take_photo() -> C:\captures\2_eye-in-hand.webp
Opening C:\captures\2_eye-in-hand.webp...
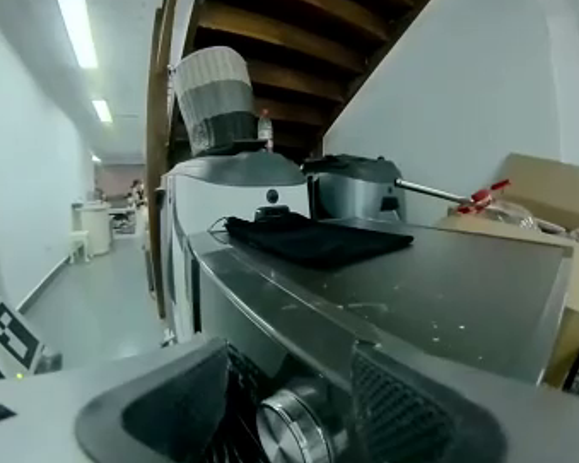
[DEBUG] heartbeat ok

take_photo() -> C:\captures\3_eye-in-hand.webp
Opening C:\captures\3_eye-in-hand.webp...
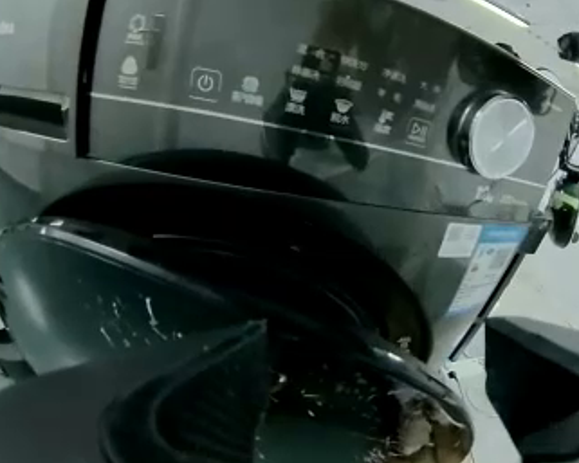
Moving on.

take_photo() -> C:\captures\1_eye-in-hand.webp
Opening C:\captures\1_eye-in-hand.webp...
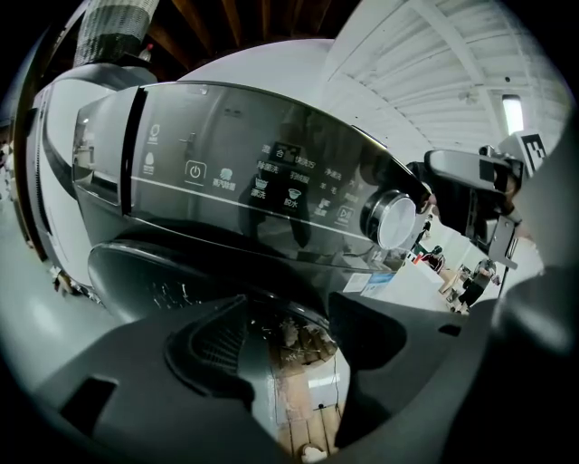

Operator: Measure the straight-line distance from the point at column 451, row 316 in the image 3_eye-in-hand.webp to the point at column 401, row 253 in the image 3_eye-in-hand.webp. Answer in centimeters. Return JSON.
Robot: {"answer_cm": 11.8}
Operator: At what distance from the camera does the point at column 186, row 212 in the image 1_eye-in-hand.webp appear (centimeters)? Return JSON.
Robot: {"answer_cm": 10.4}
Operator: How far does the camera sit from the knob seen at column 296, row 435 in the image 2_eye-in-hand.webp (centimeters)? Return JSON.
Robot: {"answer_cm": 13.4}
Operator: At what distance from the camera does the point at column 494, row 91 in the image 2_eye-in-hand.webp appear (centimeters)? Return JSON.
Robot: {"answer_cm": 105.2}
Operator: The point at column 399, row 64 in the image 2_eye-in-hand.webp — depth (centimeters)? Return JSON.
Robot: {"answer_cm": 143.2}
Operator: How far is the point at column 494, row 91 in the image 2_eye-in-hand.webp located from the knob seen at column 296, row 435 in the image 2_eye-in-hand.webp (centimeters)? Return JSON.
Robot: {"answer_cm": 168.2}
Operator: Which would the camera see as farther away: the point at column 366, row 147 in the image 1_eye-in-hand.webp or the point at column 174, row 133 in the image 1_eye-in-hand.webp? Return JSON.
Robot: {"answer": "point at column 366, row 147 in the image 1_eye-in-hand.webp"}
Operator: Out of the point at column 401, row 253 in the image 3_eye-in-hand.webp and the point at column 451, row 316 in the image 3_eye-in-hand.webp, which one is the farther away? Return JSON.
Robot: {"answer": "point at column 451, row 316 in the image 3_eye-in-hand.webp"}
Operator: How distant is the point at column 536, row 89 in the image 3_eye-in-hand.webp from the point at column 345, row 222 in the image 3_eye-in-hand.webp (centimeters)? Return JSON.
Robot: {"answer_cm": 19.0}
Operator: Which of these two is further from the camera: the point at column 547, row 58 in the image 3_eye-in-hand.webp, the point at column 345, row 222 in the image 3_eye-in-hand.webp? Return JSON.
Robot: {"answer": "point at column 547, row 58 in the image 3_eye-in-hand.webp"}
